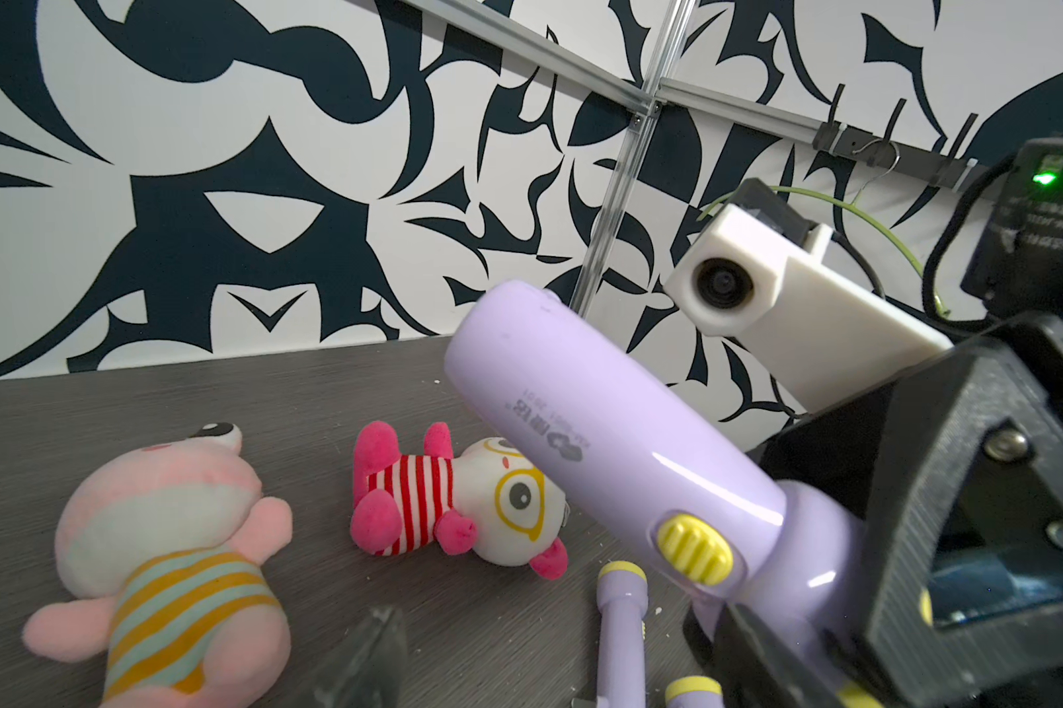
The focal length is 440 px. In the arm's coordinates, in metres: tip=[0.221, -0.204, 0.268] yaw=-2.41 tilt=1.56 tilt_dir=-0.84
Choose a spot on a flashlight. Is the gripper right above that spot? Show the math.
Flashlight: at (627, 446)
Where the gripper would land: below the picture
Error right in the picture ~ 0.008 m
Error up in the picture ~ 0.021 m
Picture right, in the arm's axes = (cos(yaw), sin(yaw)) = (cos(-2.41), sin(-2.41)) = (-0.744, -0.668)
Picture up, in the arm's axes = (-sin(yaw), cos(yaw)) = (0.668, -0.744)
Move = error right * picture right + error up * picture up = 0.008 * (-0.744, -0.668) + 0.021 * (0.668, -0.744) = (0.008, -0.021) m
Target = tip + move = (0.221, -0.204) + (0.008, -0.021) = (0.229, -0.225) m
Length of the move = sqrt(0.008**2 + (-0.021)**2) = 0.022 m
Lined up (within 0.02 m)? 0.022 >= 0.02, so no
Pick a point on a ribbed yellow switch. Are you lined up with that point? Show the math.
Ribbed yellow switch: at (697, 549)
Where the gripper would land: below the picture
Error right in the picture ~ 0.026 m
Error up in the picture ~ 0.009 m
Picture right, in the arm's axes = (cos(yaw), sin(yaw)) = (cos(-2.41), sin(-2.41)) = (-0.744, -0.668)
Picture up, in the arm's axes = (-sin(yaw), cos(yaw)) = (0.668, -0.744)
Move = error right * picture right + error up * picture up = 0.026 * (-0.744, -0.668) + 0.009 * (0.668, -0.744) = (-0.013, -0.024) m
Target = tip + move = (0.221, -0.204) + (-0.013, -0.024) = (0.208, -0.228) m
Length of the move = sqrt((-0.013)**2 + (-0.024)**2) = 0.027 m
Lined up (within 0.02 m)? 0.027 >= 0.02, so no
